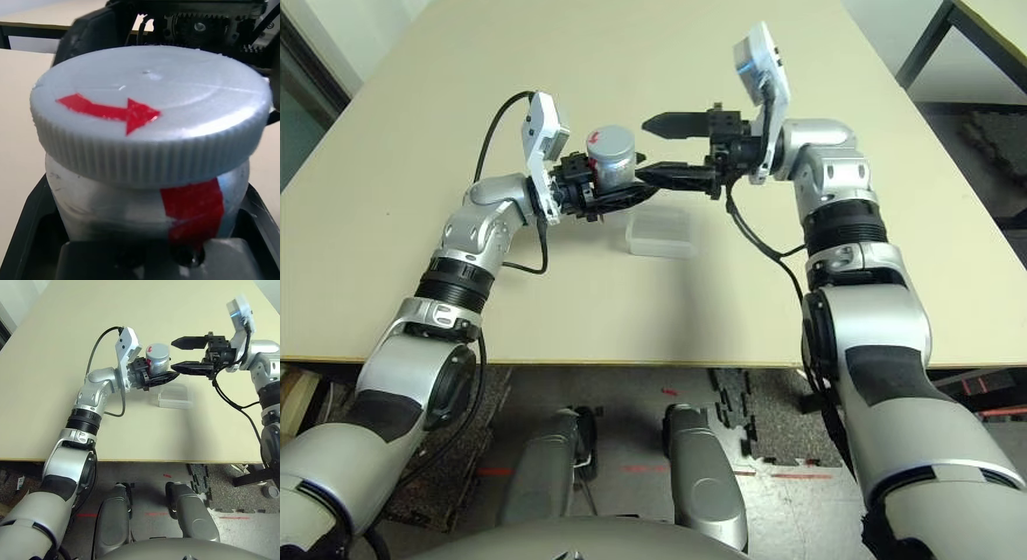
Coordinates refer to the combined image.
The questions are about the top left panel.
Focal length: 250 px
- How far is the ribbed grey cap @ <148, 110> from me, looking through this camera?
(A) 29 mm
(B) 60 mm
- B
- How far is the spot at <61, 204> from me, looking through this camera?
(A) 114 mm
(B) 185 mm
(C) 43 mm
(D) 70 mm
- D
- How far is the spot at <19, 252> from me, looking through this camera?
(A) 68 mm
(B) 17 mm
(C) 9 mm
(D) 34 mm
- A
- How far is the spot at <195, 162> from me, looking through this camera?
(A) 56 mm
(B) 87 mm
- A
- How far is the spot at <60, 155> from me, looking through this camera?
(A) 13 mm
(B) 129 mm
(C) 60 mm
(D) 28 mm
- C
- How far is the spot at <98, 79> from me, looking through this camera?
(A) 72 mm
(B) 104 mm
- A
